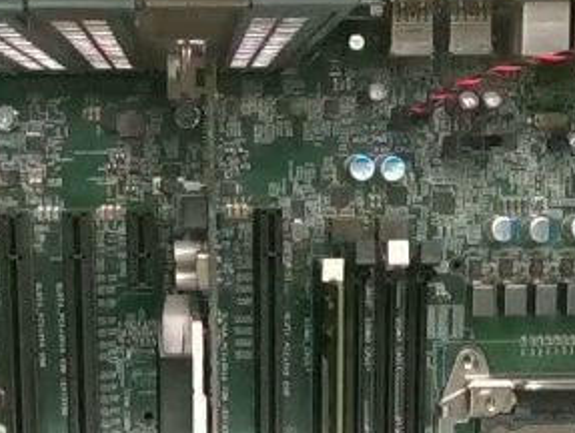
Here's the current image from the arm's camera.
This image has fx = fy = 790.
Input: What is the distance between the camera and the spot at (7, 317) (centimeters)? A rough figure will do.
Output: Approximately 25 cm.
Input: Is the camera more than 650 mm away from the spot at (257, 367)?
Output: No.
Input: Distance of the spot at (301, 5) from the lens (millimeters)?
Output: Approximately 151 mm.
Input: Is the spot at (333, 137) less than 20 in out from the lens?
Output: Yes.
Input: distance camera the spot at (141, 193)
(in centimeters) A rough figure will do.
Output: Approximately 25 cm.
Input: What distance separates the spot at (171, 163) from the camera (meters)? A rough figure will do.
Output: Approximately 0.25 m.
